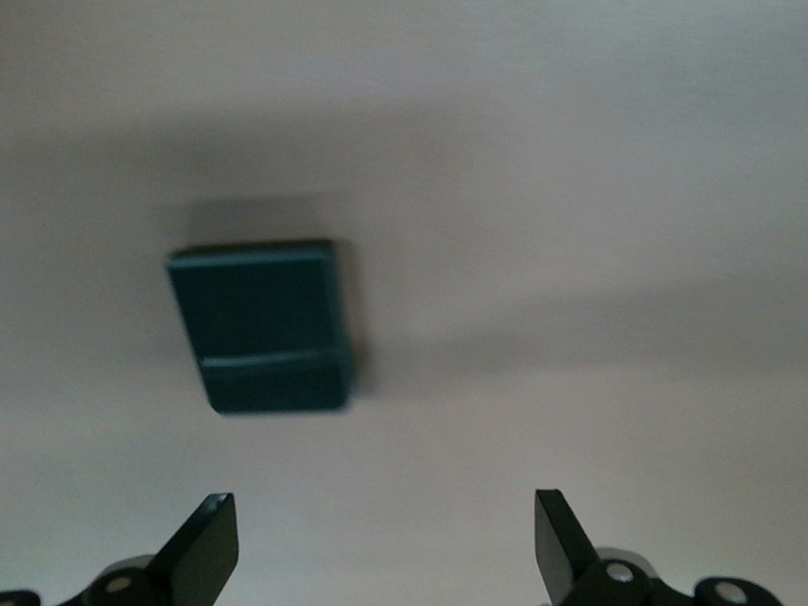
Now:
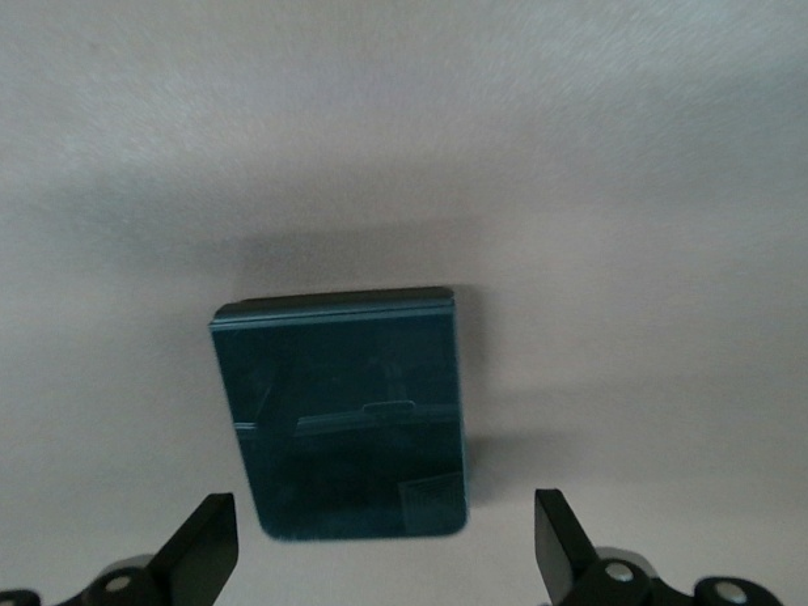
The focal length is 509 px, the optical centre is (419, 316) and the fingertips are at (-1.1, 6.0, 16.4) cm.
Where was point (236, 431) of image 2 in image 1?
[192, 345]
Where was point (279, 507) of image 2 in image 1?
[226, 397]
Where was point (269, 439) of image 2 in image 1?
[220, 352]
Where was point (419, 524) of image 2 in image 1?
[314, 402]
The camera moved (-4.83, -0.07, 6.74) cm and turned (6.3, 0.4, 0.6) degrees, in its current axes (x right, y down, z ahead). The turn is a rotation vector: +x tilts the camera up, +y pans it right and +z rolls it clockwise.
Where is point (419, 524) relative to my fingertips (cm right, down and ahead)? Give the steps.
In image 1: (314, 402)
Lens distortion: small
Corrected for the turn = (314, 402) rotated by (-6.3, -0.4, -0.6) degrees = (309, 462)
Shift in x = 309 - 419 = -110 px
Pixels from centre = 309 - 419 = -110 px
Depth = (focal length * move right - pixels from centre * move ahead) / shift = (509 * (-4.83) - (-110) * 6.74) / (-110) = (-2458.47 - (-741.4)) / (-110) = -1717.07 / (-110) = 15.6 cm
Right of the camera = (x - centre x) * depth / focal length = (419 - 419) * 15.6 / 509 = 0.0 cm
Down from the camera = (y - centre y) * depth / focal length = (524 - 316) * 15.6 / 509 = 6.4 cm
From the fingertips = (right, down, depth) - fingertips = (0.0, 6.4, 15.6) - (-1.1, 6.0, 16.4) = (1.1, 0.4, -0.8) cm
Would the fingertips close on that exact spot? yes
